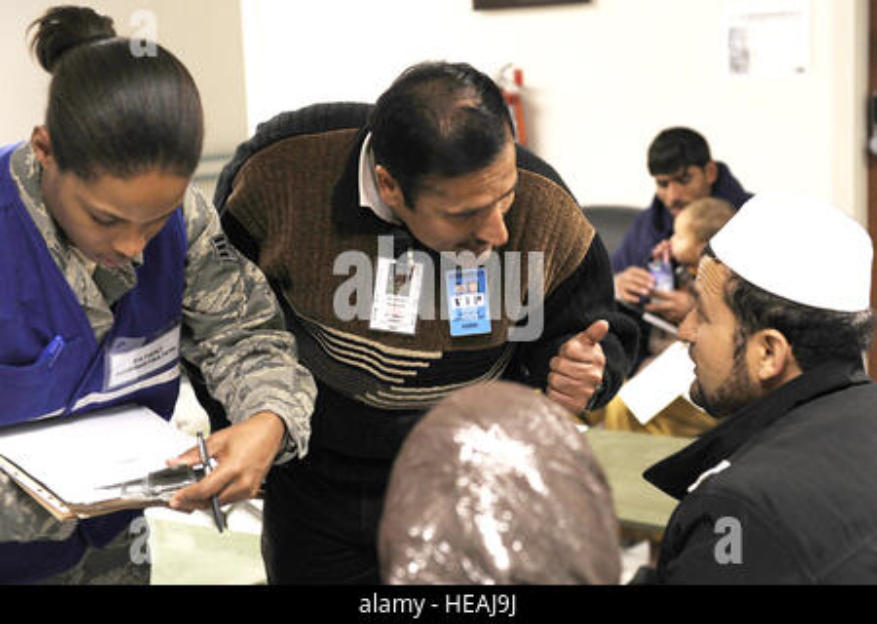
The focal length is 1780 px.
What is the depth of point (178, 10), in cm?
567.0
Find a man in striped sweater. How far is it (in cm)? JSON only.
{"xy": [443, 301], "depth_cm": 287.6}
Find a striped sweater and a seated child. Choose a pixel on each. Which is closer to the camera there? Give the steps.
Striped sweater: at (365, 361), depth ~ 289.1 cm
Seated child: at (659, 340), depth ~ 476.9 cm
Compare the depths: 289.1 < 476.9
Closer: striped sweater
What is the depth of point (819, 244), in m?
2.524
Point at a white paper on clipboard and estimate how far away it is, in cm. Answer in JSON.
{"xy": [659, 383], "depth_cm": 389.0}
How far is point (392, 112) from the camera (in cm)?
268.2
